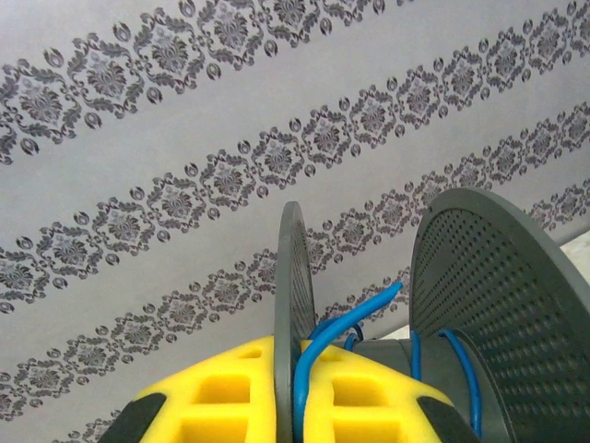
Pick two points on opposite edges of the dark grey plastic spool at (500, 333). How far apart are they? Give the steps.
True size ≈ 6.6 cm
Endpoints: (500, 197), (500, 407)
Apparent size = 407 - 197 = 210 px
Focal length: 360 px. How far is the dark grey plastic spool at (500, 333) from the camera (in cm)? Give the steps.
Distance from the camera = focal length * true size / apparent size = 360 * 6.6 / 210 = 11.3 cm
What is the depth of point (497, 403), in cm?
11.3
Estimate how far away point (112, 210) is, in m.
0.37
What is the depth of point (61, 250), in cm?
37.2
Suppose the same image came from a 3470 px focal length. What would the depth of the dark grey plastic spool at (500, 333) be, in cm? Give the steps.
Distance from the camera = focal length * true size / apparent size = 3470 * 6.6 / 210 = 109.1 cm
